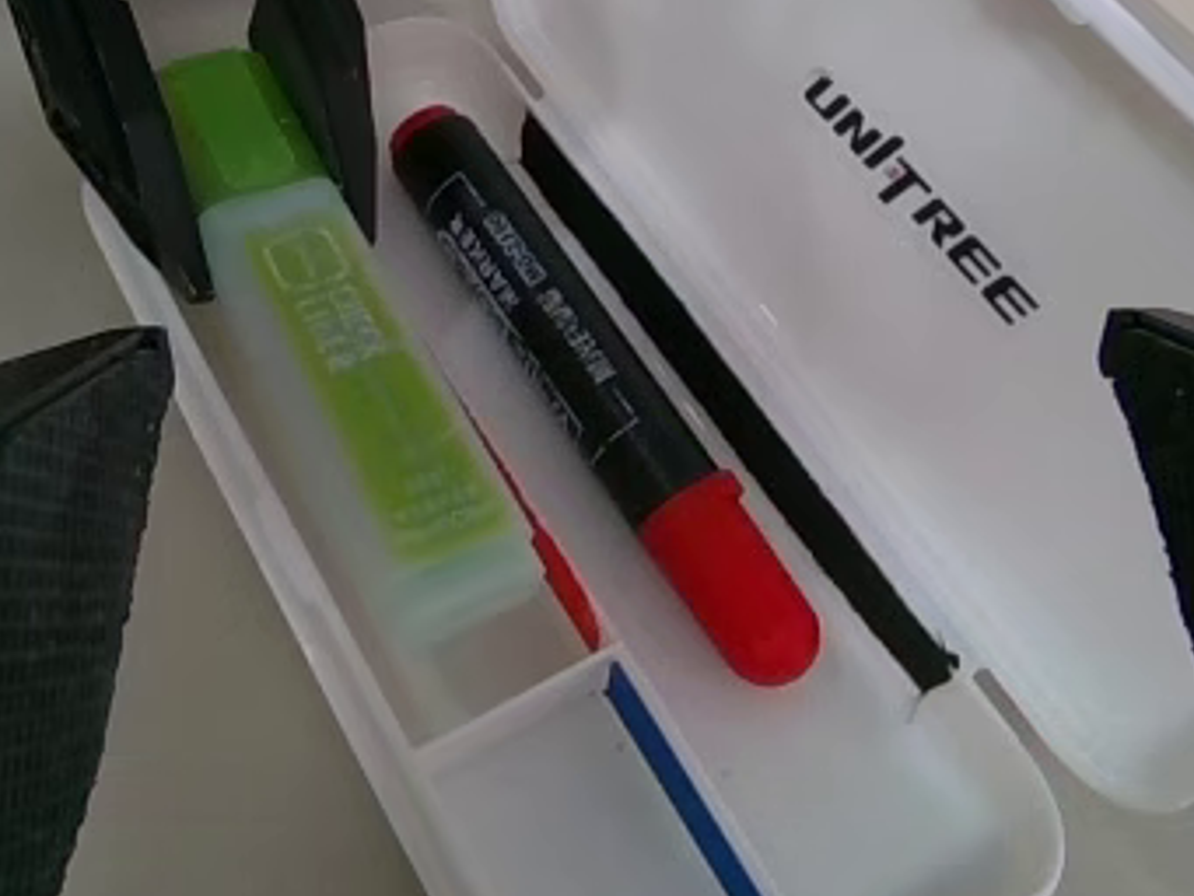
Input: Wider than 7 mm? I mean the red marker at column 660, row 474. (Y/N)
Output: Y
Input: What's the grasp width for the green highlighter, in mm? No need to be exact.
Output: Around 28 mm, I'd say.
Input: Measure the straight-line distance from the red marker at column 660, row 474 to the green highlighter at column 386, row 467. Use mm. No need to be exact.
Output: About 46 mm apart.
